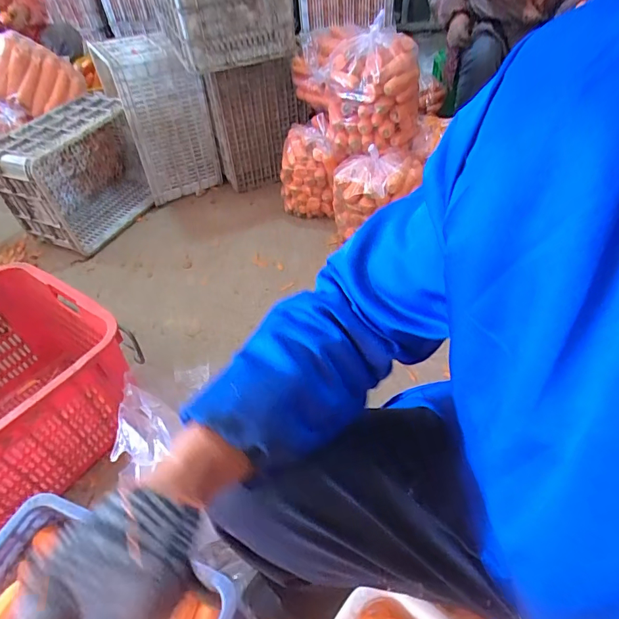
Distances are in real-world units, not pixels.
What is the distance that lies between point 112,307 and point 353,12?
150.8 cm

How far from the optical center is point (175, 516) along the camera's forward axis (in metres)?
0.27

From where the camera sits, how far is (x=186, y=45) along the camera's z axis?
5.063ft

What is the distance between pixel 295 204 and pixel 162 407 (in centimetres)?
100.1

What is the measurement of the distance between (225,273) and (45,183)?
0.93 meters

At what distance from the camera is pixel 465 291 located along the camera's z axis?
0.26 m

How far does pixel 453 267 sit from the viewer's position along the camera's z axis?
262mm

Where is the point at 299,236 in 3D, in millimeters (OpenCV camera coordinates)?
(-37, -261, 1531)

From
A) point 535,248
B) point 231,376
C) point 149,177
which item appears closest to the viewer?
point 535,248

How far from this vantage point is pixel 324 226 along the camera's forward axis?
5.108 feet

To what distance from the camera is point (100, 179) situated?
1.95 meters

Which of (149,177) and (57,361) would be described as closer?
(57,361)

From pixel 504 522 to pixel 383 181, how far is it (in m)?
1.06

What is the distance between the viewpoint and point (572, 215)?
8.05 inches

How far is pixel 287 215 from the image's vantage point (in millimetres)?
1683

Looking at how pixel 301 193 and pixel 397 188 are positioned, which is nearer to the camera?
pixel 397 188

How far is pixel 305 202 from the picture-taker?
158.3 centimetres

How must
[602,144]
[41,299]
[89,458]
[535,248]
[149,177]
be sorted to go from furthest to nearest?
[149,177] > [41,299] > [89,458] > [535,248] > [602,144]

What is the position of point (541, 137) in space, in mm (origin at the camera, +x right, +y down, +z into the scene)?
(114, -85, 209)

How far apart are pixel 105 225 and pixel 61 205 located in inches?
10.56

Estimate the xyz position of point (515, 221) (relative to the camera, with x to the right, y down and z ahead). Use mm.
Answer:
(109, -47, 225)

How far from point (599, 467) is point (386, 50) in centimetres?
119.8

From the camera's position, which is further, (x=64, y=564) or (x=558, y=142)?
(x=64, y=564)
